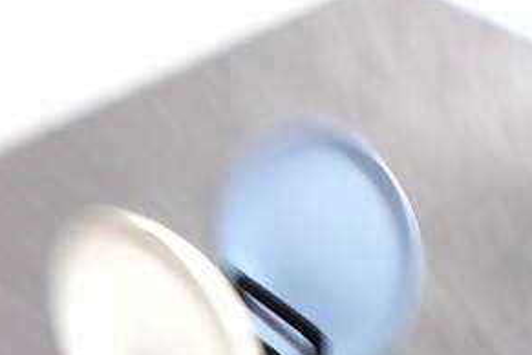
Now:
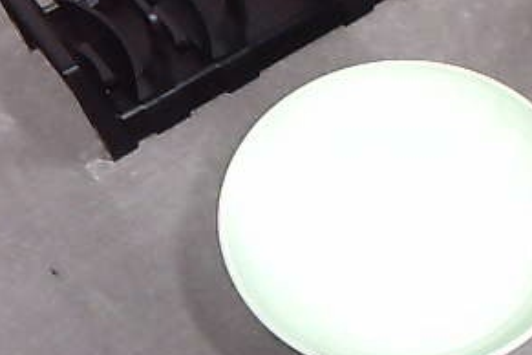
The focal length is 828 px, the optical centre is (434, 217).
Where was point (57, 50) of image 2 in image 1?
out of view
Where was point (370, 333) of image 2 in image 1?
out of view
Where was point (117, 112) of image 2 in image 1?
out of view
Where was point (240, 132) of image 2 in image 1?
out of view
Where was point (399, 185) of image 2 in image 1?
out of view
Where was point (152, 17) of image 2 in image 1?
out of view
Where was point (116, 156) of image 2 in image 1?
out of view
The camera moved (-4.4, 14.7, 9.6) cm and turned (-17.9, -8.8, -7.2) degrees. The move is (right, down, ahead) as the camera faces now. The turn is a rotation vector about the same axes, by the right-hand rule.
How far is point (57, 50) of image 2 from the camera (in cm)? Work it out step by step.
Match in image 1: out of view, so can't triangulate
Depth by eye ≈ 43.1 cm
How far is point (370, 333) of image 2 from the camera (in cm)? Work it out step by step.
Match in image 1: out of view, so can't triangulate
Depth by eye ≈ 43.6 cm
